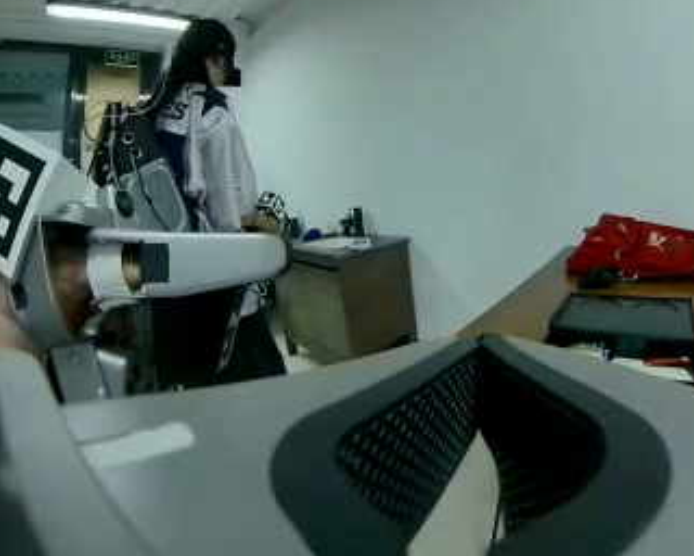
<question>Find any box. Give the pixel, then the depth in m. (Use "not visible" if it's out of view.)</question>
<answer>625,322, 0.4m</answer>
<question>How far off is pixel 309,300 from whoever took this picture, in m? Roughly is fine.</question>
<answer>2.0m</answer>
